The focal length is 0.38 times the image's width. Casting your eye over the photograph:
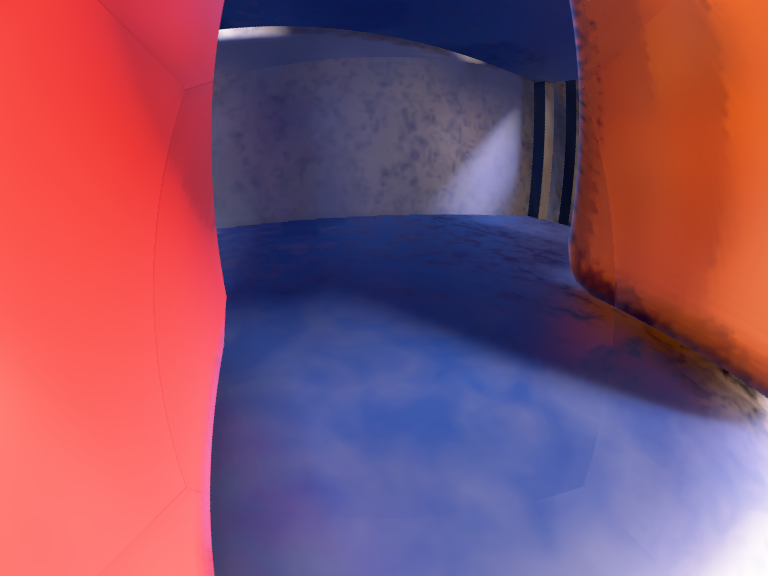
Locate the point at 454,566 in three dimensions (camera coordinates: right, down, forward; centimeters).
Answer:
(2.2, 8.8, 6.2)

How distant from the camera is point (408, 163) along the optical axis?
0.755 metres

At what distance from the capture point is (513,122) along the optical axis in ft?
2.699

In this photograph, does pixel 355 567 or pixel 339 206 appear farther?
pixel 339 206

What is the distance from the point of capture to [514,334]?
0.653 feet

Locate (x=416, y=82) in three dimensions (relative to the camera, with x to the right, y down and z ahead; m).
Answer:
(0.090, -0.566, 0.671)

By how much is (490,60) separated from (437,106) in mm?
231

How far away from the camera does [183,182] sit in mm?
62

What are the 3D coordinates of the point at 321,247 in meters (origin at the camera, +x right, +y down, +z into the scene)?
(-0.091, -0.059, 0.417)

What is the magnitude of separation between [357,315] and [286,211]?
55.3cm

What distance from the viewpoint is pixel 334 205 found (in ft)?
2.381

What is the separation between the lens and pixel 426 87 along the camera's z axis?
2.249ft

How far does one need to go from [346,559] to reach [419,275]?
272 mm

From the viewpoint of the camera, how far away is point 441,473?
0.099 meters

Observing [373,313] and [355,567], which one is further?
[373,313]

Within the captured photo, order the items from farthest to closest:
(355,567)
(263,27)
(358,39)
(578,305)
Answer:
1. (358,39)
2. (263,27)
3. (578,305)
4. (355,567)

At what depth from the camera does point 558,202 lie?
1029mm

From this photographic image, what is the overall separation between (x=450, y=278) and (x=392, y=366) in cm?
16.5

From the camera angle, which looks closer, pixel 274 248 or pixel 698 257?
pixel 698 257

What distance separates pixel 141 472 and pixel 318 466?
0.090m

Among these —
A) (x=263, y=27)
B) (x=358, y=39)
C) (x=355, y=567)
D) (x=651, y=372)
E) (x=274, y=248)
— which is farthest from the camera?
(x=358, y=39)

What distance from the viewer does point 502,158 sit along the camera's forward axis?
858 millimetres

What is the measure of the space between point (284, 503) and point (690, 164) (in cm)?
29.8
